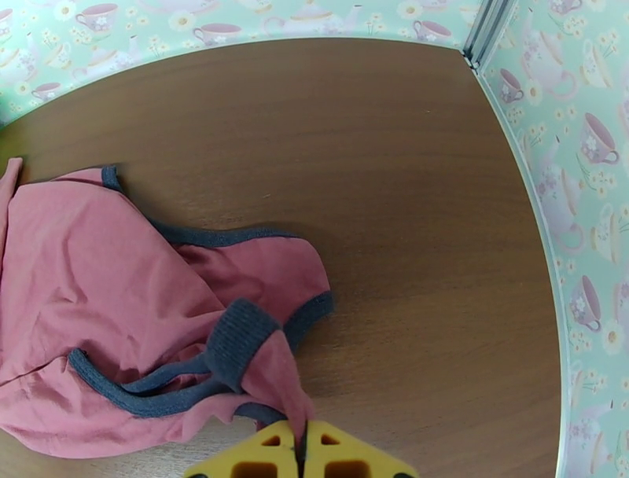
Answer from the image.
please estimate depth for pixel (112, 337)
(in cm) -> 24.3 cm.
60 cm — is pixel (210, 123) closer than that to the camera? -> yes
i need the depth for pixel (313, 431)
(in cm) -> About 7.9 cm from the camera.
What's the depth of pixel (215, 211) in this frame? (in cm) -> It's roughly 29.0 cm from the lens.
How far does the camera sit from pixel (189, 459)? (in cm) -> About 22.9 cm.
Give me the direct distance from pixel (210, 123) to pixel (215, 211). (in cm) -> It's about 10.9 cm.
